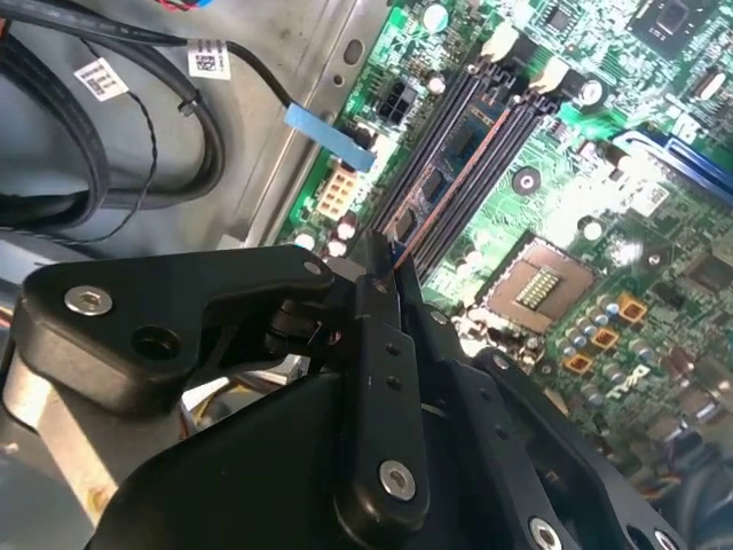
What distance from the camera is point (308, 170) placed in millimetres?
185

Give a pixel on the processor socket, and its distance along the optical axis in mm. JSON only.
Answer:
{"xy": [533, 288], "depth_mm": 211}

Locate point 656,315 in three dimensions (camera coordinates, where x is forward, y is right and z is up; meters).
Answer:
(0.221, 0.143, -0.020)

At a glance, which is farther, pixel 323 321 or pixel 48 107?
pixel 48 107

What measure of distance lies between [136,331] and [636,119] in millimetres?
188

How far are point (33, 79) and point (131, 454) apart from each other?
5.59 inches

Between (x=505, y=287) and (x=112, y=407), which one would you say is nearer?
(x=112, y=407)

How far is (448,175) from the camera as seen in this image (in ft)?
0.586

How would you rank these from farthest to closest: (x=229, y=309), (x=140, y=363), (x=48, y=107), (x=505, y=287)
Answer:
1. (x=505, y=287)
2. (x=48, y=107)
3. (x=229, y=309)
4. (x=140, y=363)

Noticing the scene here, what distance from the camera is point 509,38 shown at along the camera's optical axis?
0.144 metres

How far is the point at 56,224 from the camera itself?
17.8 cm

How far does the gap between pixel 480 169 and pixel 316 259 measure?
91 millimetres

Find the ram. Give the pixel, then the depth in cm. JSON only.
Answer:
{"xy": [435, 185], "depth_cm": 18.1}

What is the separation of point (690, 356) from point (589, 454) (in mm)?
186

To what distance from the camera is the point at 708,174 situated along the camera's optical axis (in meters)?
0.176

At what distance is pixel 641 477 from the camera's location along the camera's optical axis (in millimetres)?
237

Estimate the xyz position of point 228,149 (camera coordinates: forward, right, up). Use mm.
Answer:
(192, -58, 53)

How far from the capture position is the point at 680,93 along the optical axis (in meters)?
0.169

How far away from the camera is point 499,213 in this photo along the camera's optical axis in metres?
0.193
